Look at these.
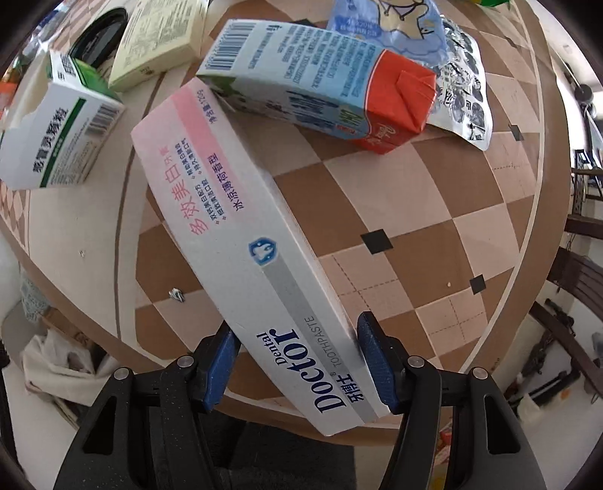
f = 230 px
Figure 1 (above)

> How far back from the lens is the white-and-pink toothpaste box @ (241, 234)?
~84 mm.
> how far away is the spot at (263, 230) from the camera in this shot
~84 mm.
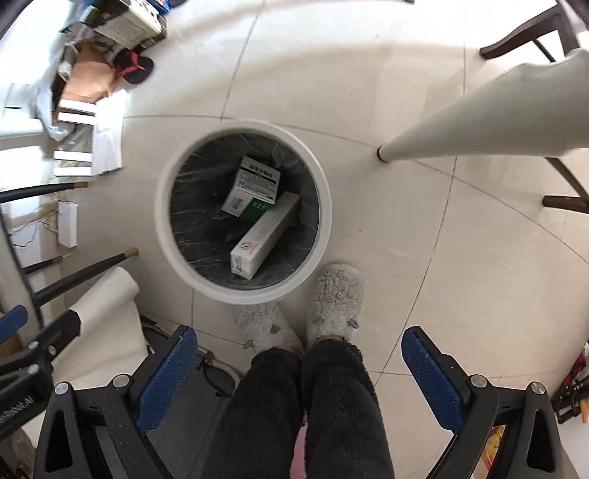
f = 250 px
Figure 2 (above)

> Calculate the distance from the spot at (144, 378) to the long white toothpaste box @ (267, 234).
~334 mm.
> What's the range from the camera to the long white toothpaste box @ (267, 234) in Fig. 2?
~394 mm.
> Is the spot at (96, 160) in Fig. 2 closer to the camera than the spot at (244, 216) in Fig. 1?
No.
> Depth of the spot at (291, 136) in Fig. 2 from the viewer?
~284 mm.
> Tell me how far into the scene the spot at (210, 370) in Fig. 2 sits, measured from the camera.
~645 mm.
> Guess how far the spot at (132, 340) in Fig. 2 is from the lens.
~495 mm.
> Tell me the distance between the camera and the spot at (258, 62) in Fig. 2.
~508 mm.
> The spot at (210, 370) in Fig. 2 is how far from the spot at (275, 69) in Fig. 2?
~855 mm.
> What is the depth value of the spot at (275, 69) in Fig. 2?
~509 mm.
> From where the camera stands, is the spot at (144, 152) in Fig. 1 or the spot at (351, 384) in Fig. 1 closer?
The spot at (144, 152) in Fig. 1.
